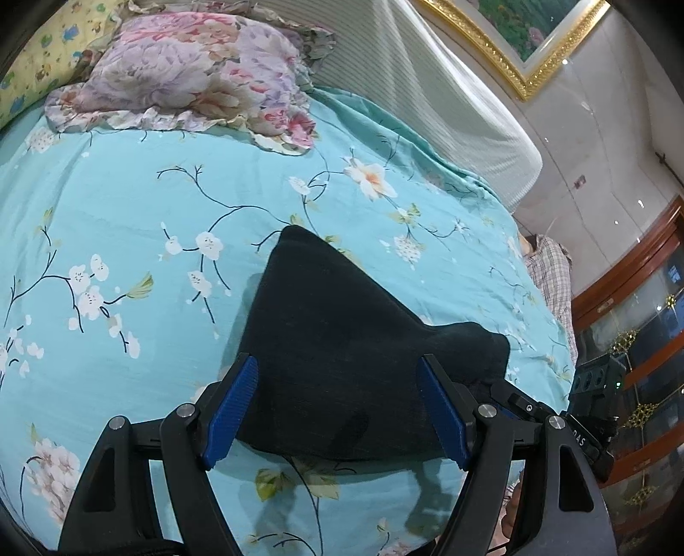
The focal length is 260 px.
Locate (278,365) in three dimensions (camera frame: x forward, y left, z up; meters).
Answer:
(0.151, 0.035, -0.046)

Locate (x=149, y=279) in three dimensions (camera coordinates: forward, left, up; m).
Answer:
(0.175, 0.151, 0.007)

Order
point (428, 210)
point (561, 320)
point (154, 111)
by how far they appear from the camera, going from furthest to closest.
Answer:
1. point (561, 320)
2. point (428, 210)
3. point (154, 111)

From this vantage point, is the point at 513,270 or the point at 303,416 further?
the point at 513,270

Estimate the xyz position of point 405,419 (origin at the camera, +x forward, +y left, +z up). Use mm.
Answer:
(167, -50, -94)

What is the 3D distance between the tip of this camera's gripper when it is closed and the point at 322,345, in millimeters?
39

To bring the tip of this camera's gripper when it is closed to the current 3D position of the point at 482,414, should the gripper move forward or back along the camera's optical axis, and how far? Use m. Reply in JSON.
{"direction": "back", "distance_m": 0.061}

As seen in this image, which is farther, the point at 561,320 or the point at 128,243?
the point at 561,320

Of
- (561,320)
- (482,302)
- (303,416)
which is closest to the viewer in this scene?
(303,416)

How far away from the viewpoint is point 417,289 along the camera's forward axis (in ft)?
1.11

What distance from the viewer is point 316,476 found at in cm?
16.3

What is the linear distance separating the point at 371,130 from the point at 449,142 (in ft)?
0.88

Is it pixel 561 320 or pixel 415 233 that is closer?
pixel 415 233

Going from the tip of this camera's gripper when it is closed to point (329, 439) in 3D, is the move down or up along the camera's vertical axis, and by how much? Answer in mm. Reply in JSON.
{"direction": "down", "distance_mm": 62}

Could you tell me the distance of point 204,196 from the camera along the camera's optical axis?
9.68 inches

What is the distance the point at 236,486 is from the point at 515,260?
2.701 ft

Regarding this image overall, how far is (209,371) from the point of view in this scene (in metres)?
0.17

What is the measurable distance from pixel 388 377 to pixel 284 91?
1.401 ft

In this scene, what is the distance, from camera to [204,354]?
174mm

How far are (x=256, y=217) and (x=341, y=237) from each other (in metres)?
0.11

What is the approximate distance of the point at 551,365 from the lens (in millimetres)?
410

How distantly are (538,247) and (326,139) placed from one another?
1.46 m

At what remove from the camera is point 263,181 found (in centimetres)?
30.1

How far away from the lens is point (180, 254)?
0.20 m

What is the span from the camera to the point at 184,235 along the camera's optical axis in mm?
214

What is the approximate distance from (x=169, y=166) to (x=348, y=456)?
33.5 cm

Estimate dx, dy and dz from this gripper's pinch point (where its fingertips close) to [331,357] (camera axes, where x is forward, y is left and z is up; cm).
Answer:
(3.7, 0.2, -1.1)
